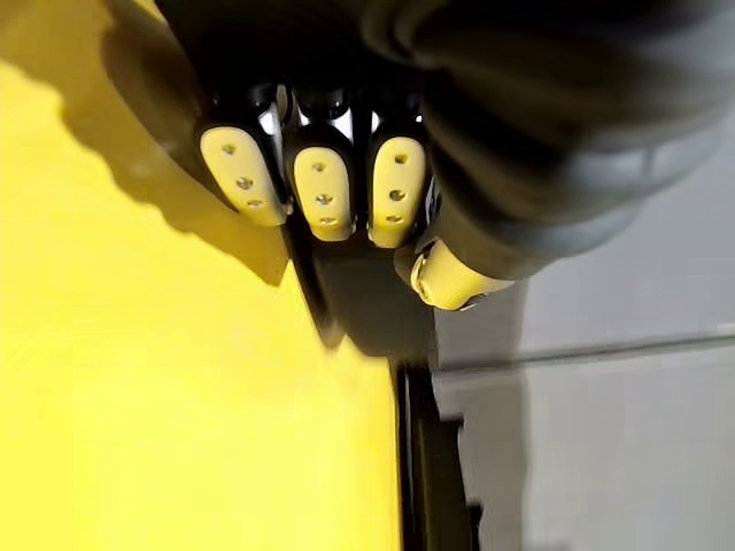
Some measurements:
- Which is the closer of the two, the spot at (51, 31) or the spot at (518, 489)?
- the spot at (51, 31)
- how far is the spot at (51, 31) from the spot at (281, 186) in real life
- 52 mm
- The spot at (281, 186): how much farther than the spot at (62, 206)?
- 27 mm
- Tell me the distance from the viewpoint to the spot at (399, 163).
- 85 mm
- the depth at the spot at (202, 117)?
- 73 mm
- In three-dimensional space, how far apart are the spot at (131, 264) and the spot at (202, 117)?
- 40 mm
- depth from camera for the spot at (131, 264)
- 84 mm
